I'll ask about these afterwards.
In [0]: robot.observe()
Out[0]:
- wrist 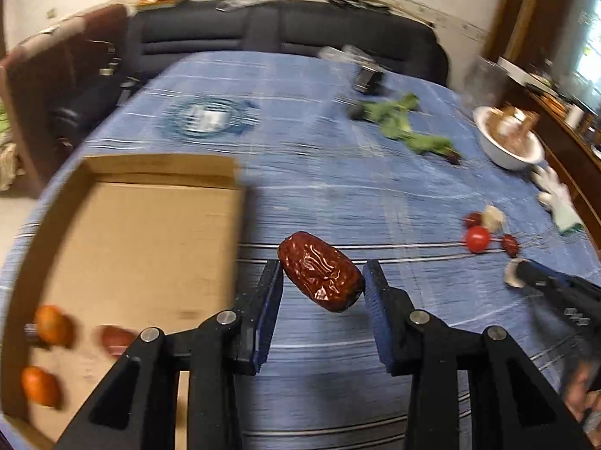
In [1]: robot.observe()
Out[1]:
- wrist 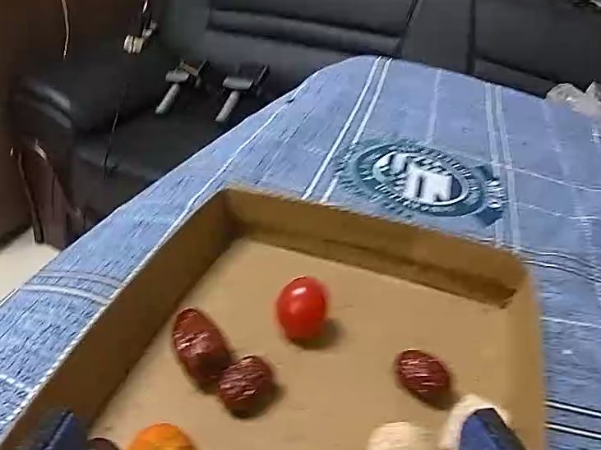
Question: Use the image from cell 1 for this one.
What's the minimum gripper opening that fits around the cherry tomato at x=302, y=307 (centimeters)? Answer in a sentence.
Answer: It's about 3 cm across.

